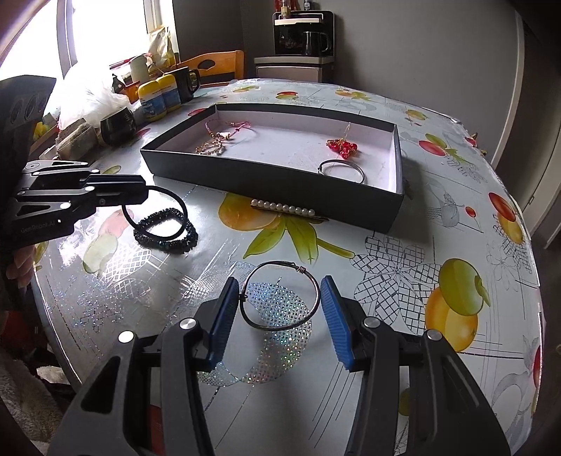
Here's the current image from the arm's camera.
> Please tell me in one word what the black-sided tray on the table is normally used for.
Storage
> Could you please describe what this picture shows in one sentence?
Black grippers hold thin ring-shaped items, one at the left and one at the front, over a table with a fruit-patterned cover, where a black-sided tray holds a few small accessories.
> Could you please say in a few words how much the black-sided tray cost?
Can't tell from the photo.
> What's the spatial distance between the big table at (403, 280) and the pearl clip at (289, 209)? I need it in m.
It comes to 0.11 m.
